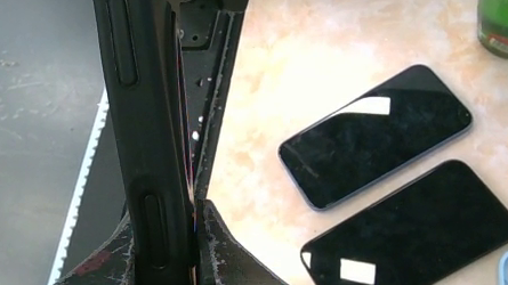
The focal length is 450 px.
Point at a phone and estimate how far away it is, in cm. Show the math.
Position in the image: (403, 119)
Edges: (296, 181), (450, 91)
Apparent size = √((450 − 296)² + (181 − 91)²) = 178 px
Physical size ≈ 14.5 cm
Depth = focal length × physical size / apparent size = 450 × 14.5 / 178 = 36.7 cm
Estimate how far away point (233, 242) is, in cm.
10.6
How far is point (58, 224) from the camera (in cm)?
47.1
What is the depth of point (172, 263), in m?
0.097
